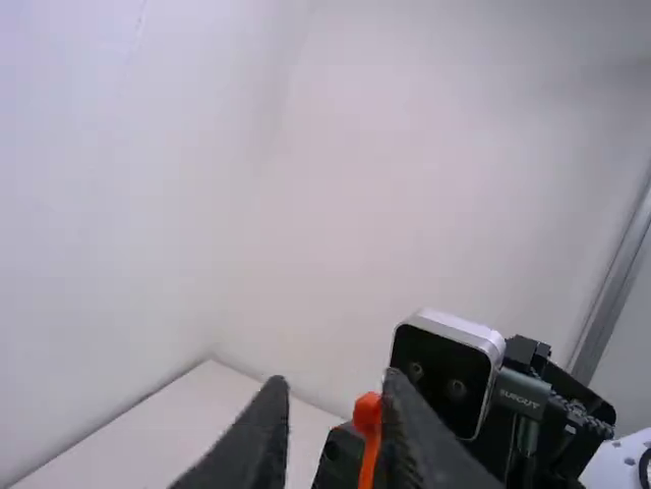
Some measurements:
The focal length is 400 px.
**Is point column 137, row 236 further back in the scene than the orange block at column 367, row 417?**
Yes

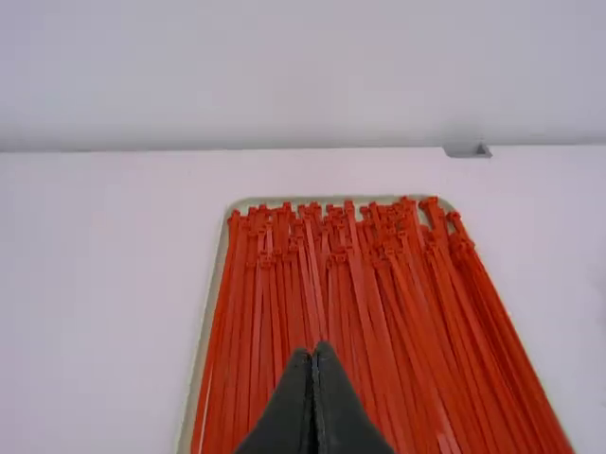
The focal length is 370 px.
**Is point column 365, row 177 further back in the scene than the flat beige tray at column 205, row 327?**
Yes

